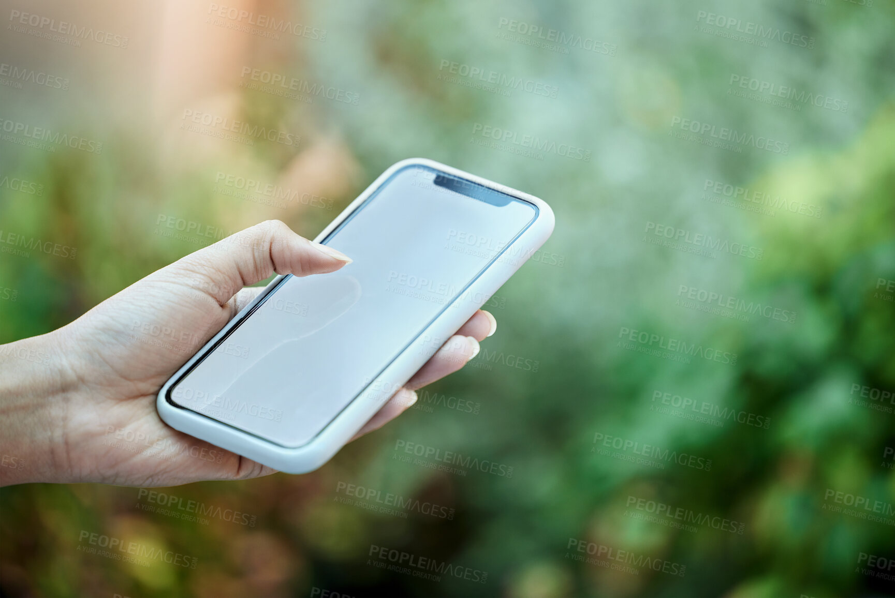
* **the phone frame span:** 14.7 centimetres.
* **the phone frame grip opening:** 6.2 centimetres.
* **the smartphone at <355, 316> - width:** 6.3 centimetres.
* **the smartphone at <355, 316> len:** 15.1 centimetres.
